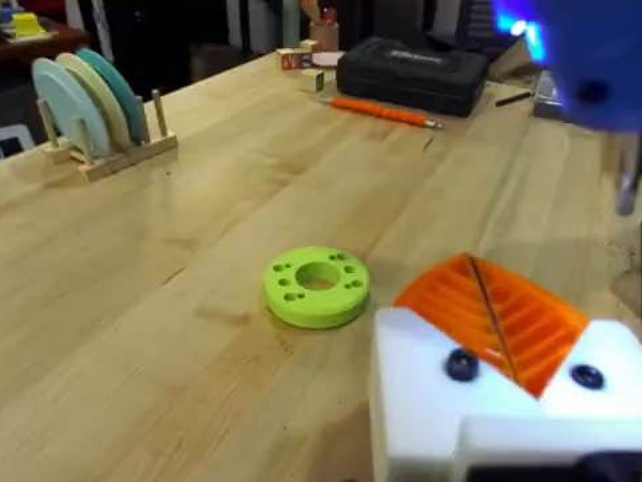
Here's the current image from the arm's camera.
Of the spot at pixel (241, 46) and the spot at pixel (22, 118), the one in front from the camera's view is the spot at pixel (22, 118).
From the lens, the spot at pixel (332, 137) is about sixty-nine centimetres away.
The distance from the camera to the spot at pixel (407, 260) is forty-six centimetres.
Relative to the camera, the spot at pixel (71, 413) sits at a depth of thirty-three centimetres.
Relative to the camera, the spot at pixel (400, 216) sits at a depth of fifty-three centimetres.
